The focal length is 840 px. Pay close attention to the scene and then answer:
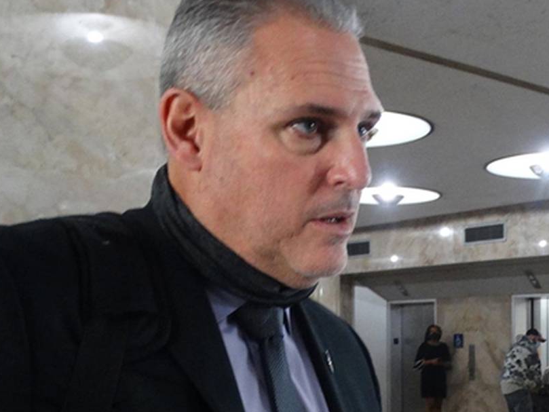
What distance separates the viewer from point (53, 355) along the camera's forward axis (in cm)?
103

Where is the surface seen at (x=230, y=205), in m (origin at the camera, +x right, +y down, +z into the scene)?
(-0.06, 0.00, 1.20)

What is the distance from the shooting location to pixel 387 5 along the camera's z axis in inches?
174

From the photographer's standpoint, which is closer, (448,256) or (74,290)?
(74,290)

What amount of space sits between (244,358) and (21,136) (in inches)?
79.3

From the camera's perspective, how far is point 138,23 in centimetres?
335

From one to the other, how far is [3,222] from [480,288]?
11918 millimetres

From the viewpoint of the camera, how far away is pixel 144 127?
130 inches

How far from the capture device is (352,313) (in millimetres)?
15963

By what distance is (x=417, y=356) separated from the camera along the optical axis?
14917mm

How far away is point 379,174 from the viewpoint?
988 centimetres

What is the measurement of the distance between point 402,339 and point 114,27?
13.1 meters

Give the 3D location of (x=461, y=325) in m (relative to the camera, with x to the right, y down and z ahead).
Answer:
(3.27, 2.09, 14.46)

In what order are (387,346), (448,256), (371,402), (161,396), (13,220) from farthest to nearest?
(387,346), (448,256), (13,220), (371,402), (161,396)

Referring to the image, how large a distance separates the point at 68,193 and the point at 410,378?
1316 centimetres

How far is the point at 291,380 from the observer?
1.28 meters

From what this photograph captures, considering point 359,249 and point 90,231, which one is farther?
point 359,249

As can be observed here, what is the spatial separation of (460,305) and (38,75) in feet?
40.5

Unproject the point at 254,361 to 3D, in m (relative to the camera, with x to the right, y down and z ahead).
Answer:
(-0.03, 0.24, 1.27)

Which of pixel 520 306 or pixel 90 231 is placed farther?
pixel 520 306

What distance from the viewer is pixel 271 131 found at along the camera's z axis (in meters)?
1.19

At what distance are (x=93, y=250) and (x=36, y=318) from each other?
147 millimetres

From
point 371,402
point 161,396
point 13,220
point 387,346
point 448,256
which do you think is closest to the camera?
point 161,396
